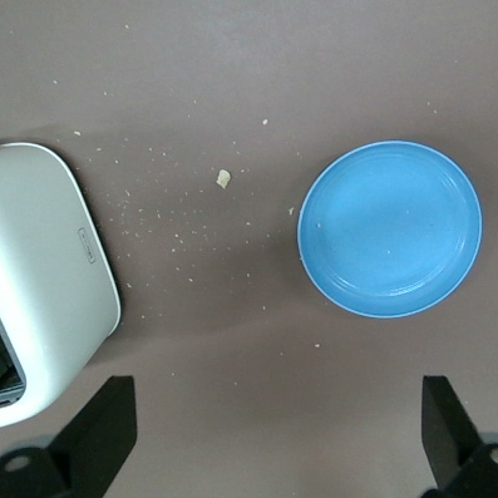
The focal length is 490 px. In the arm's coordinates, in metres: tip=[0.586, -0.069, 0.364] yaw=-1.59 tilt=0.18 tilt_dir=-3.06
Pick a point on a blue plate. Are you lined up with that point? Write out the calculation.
Blue plate: pixel (389, 231)
Going straight down, the gripper lands at: (293, 167)
Error right in the image ~ 0.102 m
Error up in the image ~ -0.073 m
Image right, in the arm's axes = (cos(yaw), sin(yaw)) = (cos(-1.59), sin(-1.59)) = (-0.019, -1.000)
Image up, in the arm's axes = (-sin(yaw), cos(yaw)) = (1.000, -0.019)
Move = error right * image right + error up * image up = 0.102 * (-0.019, -1.000) + (-0.073) * (1.000, -0.019) = (-0.075, -0.101) m
Goal = tip + move = (0.586, -0.069) + (-0.075, -0.101) = (0.511, -0.170) m
Distance to move = sqrt((-0.075)**2 + (-0.101)**2) = 0.126 m
Lined up (within 0.02 m)? 0.126 >= 0.02, so no
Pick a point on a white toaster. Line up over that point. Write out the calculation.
White toaster: pixel (8, 260)
Going straight down, the gripper lands at: (293, 167)
Error right in the image ~ -0.221 m
Error up in the image ~ -0.034 m
Image right, in the arm's axes = (cos(yaw), sin(yaw)) = (cos(-1.59), sin(-1.59)) = (-0.019, -1.000)
Image up, in the arm's axes = (-sin(yaw), cos(yaw)) = (1.000, -0.019)
Move = error right * image right + error up * image up = -0.221 * (-0.019, -1.000) + (-0.034) * (1.000, -0.019) = (-0.030, 0.222) m
Goal = tip + move = (0.586, -0.069) + (-0.030, 0.222) = (0.556, 0.153) m
Distance to move = sqrt((-0.030)**2 + 0.222**2) = 0.224 m
Lined up before moving (within 0.02 m)? 0.224 >= 0.02, so no
